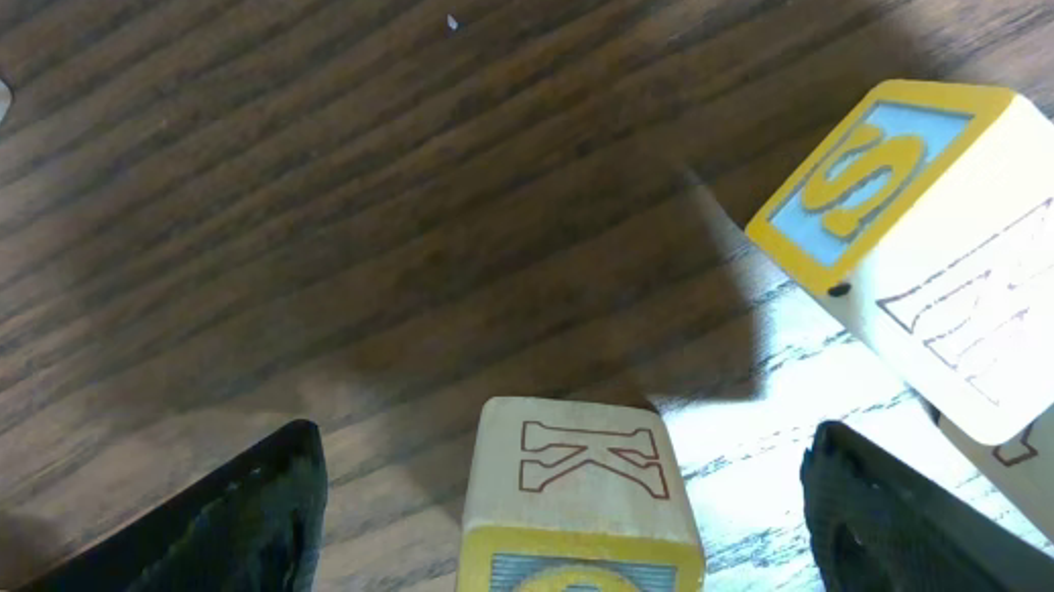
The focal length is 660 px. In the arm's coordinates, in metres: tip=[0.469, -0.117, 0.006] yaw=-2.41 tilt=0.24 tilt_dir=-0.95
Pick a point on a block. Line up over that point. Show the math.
Block: at (578, 517)
Where the gripper would land: (551, 459)
Gap right in the picture ≈ 0.003 m
Gap up in the picture ≈ 0.002 m
Picture right, in the arm's axes = (cos(yaw), sin(yaw)) = (cos(-2.41), sin(-2.41)) = (-0.744, -0.668)
Picture up, in the arm's axes = (-sin(yaw), cos(yaw)) = (0.668, -0.744)
Move = gap right × picture right + gap up × picture up = 0.003 × (-0.744, -0.668) + 0.002 × (0.668, -0.744) = (-0.001, -0.003) m
Target = tip + move = (0.469, -0.117) + (-0.001, -0.003) = (0.468, -0.120) m
Distance to move = √((-0.001)² + (-0.003)²) = 0.003 m
Lined up already (within 0.02 m)? 0.003 < 0.02, so yes
